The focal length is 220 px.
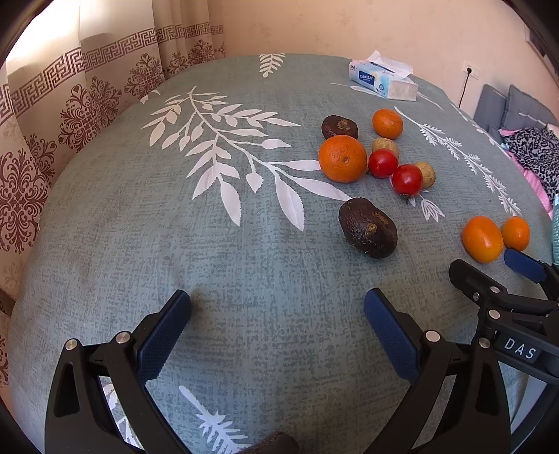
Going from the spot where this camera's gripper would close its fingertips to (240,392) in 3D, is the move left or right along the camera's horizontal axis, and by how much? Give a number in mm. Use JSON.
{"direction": "left", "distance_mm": 18}

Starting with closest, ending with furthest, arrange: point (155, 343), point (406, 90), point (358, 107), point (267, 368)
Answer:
1. point (155, 343)
2. point (267, 368)
3. point (358, 107)
4. point (406, 90)

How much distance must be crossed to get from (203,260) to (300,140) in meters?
0.15

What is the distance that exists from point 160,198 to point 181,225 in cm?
4.1

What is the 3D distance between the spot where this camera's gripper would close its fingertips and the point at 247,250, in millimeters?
29

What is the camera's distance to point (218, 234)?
13.8 cm

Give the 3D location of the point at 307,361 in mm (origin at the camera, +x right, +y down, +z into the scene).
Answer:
(15, 65, 92)

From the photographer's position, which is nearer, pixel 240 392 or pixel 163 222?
pixel 240 392

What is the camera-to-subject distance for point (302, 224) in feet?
0.47

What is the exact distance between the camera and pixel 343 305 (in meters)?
0.11

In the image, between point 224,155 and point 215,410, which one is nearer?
point 215,410

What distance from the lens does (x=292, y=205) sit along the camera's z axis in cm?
15.5

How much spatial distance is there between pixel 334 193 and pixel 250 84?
29.5 cm

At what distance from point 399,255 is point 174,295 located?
5.42 inches

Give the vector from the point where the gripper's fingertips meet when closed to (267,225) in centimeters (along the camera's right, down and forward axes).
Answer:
(-0.6, -3.8, 1.2)

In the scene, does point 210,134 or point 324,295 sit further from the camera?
point 210,134

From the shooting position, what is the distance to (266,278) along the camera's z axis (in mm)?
120

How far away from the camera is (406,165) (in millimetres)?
150

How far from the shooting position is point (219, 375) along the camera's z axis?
0.09 m

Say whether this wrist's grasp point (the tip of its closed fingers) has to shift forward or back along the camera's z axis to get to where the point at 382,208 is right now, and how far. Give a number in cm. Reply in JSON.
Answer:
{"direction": "forward", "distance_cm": 2.3}

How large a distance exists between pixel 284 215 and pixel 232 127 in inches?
5.77

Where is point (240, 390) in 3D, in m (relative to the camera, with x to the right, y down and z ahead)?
(-0.018, 0.078, 0.083)

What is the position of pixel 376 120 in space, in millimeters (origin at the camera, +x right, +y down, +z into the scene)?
(116, -129, 207)

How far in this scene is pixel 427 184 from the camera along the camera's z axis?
15.4 centimetres

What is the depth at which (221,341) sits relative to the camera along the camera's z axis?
0.10 metres

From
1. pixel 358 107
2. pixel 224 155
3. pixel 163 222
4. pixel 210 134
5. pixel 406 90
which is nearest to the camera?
pixel 163 222

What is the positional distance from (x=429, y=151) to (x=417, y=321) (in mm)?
219
